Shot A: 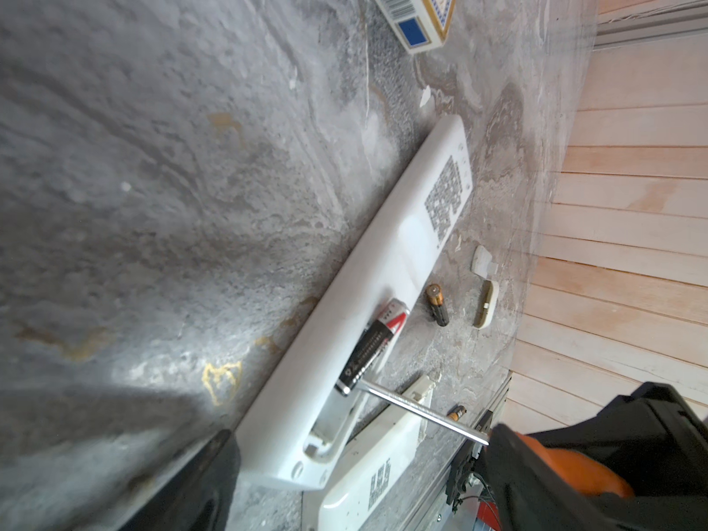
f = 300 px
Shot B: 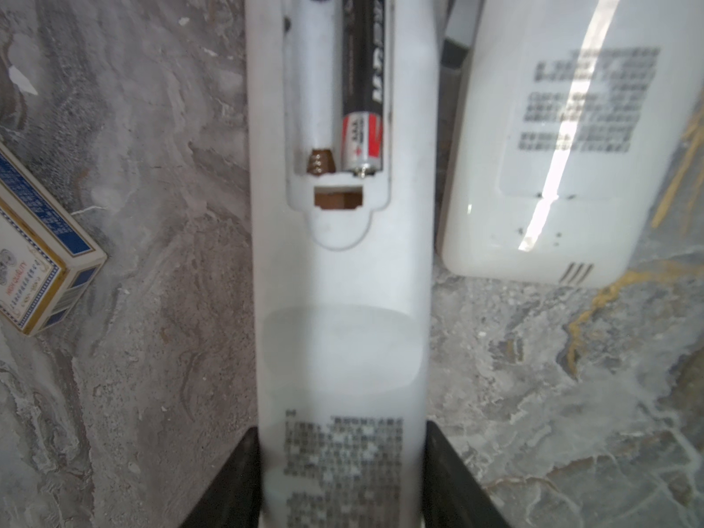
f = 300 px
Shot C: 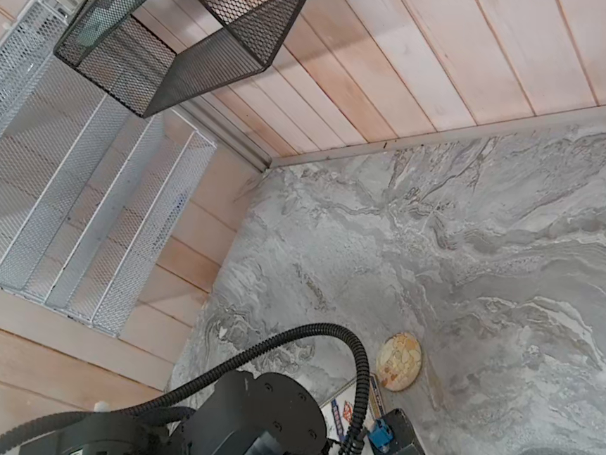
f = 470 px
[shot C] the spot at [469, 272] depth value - 0.48 metres
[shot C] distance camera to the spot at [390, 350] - 0.50 metres
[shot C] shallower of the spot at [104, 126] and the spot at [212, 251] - the spot at [104, 126]
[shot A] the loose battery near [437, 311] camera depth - 0.22 metres
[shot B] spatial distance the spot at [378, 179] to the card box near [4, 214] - 0.16 metres
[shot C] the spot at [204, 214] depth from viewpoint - 0.93 metres
